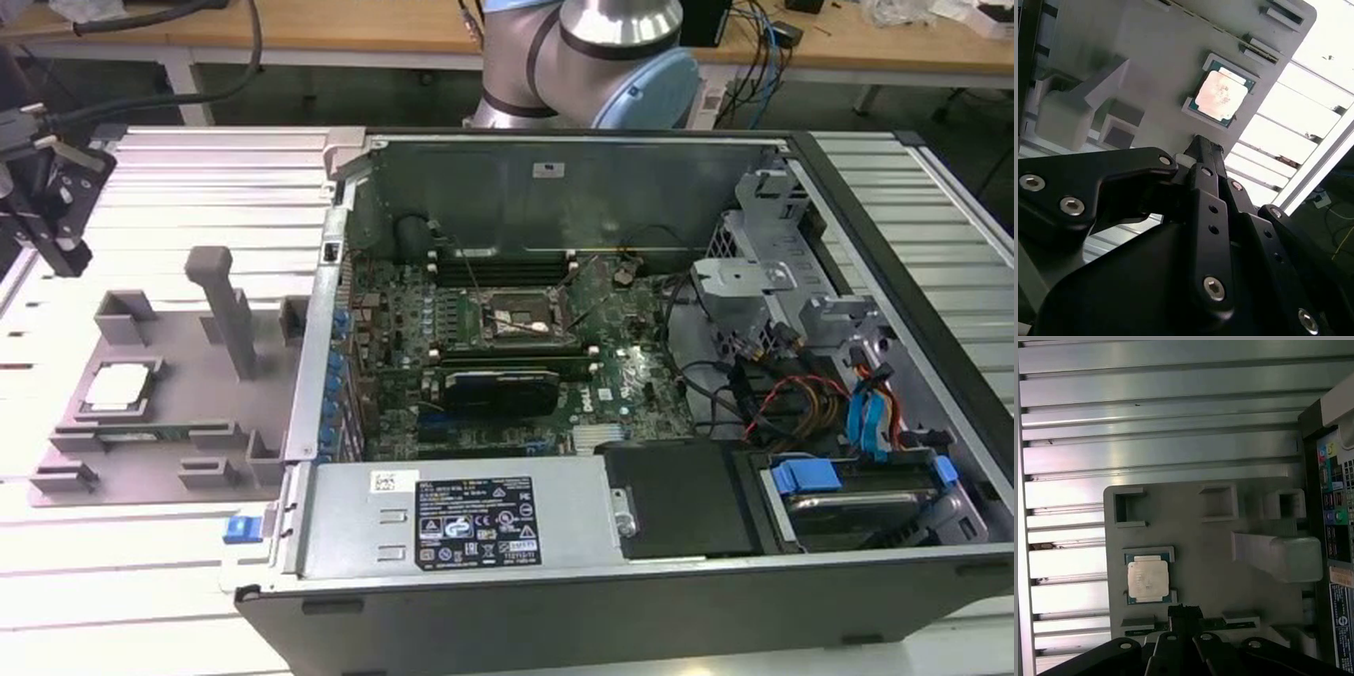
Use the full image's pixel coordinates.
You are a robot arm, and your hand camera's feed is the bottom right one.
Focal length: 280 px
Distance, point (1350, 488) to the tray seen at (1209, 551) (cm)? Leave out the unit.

15.1

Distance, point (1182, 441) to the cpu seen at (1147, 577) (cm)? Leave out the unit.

15.8

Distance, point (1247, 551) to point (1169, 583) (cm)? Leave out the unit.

9.3

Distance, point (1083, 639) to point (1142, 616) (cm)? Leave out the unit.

7.3

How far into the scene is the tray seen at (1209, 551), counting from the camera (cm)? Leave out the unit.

31.3

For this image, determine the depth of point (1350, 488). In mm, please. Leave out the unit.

270

